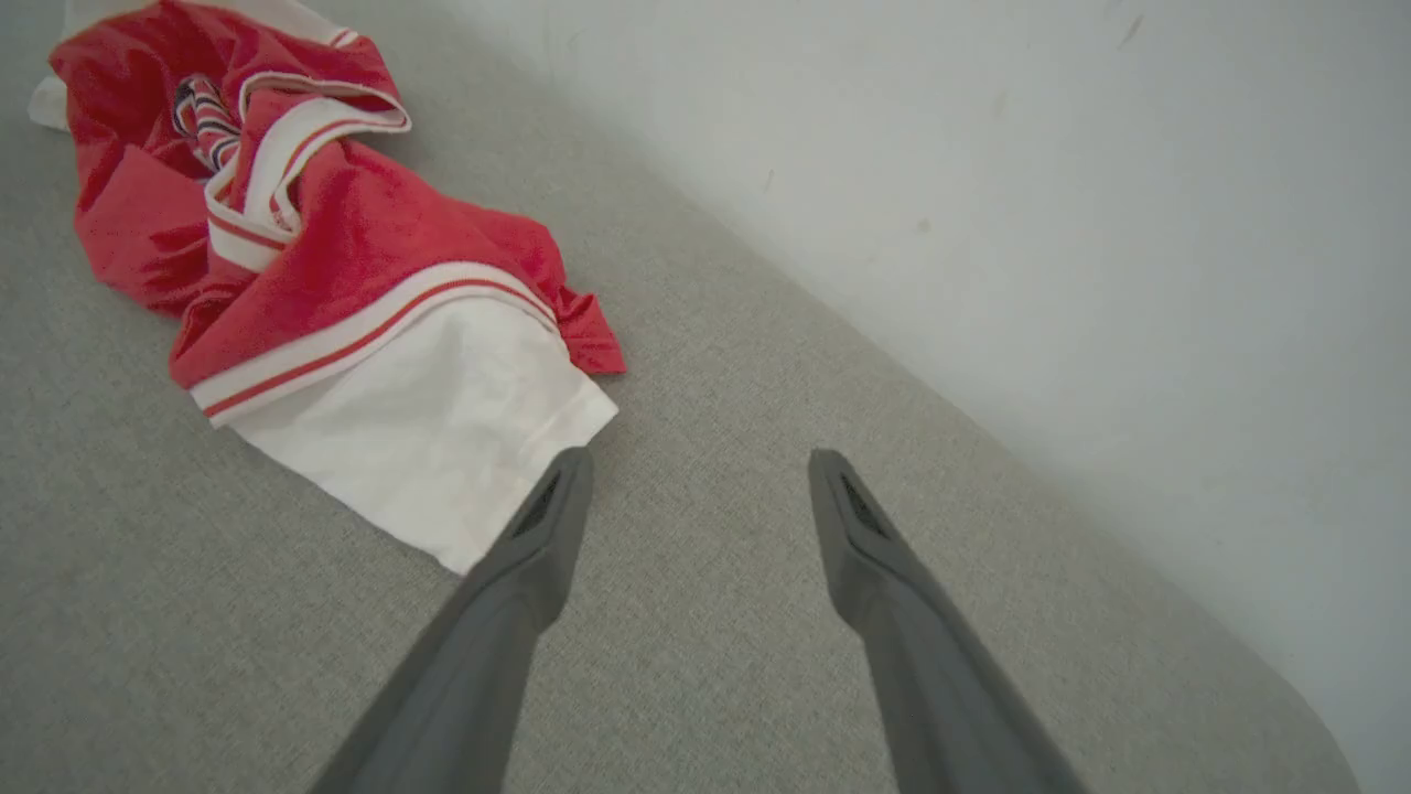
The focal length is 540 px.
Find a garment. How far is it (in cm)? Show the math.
Position in the image: (389, 345)
Edge pixels: (180, 384), (408, 170)
Size in the image = sqrt((408 - 180)^2 + (384 - 170)^2) = 313 px
Real size ≈ 12.3 cm
Depth = focal length * real size / size in the image = 540 * 12.3 / 313 = 21.2 cm
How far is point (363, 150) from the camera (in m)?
0.243
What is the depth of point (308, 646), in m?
0.184
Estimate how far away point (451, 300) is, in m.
0.212
